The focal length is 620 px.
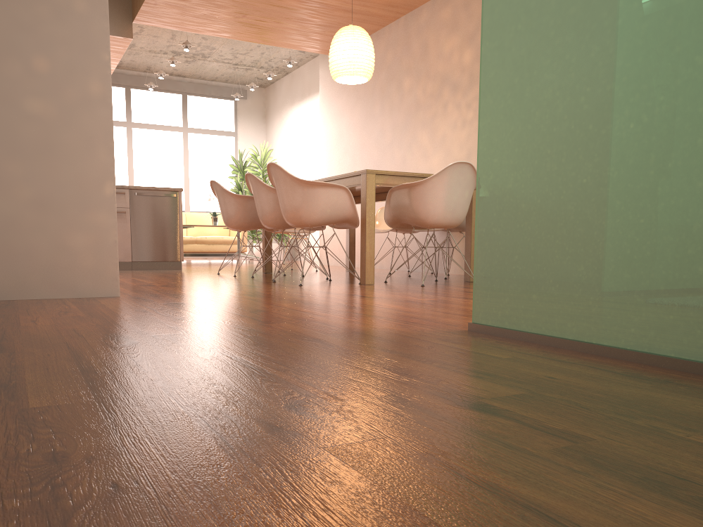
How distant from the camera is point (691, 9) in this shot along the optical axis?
143 centimetres

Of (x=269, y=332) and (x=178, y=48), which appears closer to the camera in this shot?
(x=269, y=332)

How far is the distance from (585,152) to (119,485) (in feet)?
4.67

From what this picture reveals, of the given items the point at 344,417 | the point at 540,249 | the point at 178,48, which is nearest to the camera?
the point at 344,417

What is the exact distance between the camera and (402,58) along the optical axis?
714 centimetres

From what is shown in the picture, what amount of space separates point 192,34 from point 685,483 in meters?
10.0

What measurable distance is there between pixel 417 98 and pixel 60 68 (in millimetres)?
4363

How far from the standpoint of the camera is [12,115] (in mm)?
3077

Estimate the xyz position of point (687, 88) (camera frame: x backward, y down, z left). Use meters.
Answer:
(-1.43, -0.38, -0.75)

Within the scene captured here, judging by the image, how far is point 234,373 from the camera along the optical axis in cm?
135

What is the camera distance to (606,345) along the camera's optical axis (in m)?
1.60

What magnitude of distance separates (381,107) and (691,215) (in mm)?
6390

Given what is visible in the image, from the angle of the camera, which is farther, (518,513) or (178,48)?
(178,48)

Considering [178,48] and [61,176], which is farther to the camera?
[178,48]

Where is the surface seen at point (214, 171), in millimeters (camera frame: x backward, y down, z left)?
(-12314, -1779, 2678)

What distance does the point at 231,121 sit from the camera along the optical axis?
12466 millimetres

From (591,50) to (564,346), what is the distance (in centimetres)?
77

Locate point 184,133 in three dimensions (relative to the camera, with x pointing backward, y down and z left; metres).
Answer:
(-12.01, -2.44, 3.17)

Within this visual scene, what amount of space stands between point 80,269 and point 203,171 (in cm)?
928

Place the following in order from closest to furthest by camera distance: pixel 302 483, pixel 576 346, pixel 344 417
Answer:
1. pixel 302 483
2. pixel 344 417
3. pixel 576 346

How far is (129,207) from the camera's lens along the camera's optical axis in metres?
7.39

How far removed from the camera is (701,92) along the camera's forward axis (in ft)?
4.60

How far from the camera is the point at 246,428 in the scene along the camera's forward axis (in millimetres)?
933
